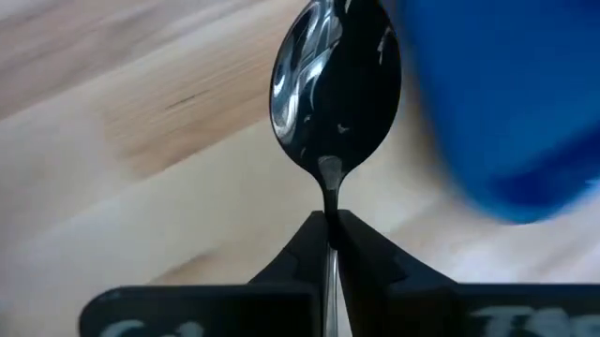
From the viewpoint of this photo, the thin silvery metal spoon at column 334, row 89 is 0.091 meters away.
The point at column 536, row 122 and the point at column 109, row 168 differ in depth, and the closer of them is the point at column 109, row 168.
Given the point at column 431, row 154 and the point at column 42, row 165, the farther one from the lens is the point at column 431, row 154.
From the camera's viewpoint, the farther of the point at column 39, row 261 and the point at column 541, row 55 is the point at column 541, row 55.
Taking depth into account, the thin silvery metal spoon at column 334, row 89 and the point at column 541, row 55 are 0.186 meters apart.
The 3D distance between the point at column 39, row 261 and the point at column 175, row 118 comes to 0.090 meters.
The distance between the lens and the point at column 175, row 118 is 0.143 meters.
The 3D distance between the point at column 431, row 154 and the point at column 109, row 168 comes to 0.182 meters.
